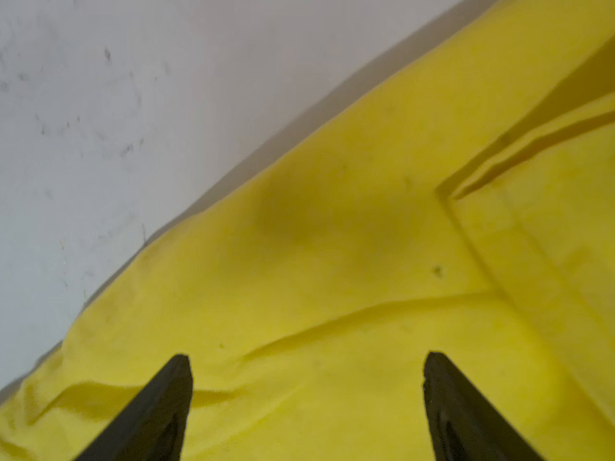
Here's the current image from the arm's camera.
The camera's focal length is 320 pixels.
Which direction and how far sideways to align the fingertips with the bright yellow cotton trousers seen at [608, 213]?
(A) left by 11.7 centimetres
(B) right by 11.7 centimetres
B
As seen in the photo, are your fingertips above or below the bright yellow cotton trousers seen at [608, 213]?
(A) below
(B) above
A
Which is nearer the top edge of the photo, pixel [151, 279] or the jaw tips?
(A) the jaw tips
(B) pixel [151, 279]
B
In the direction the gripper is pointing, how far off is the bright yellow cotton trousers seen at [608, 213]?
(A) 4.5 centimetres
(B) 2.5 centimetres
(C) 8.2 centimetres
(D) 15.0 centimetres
A
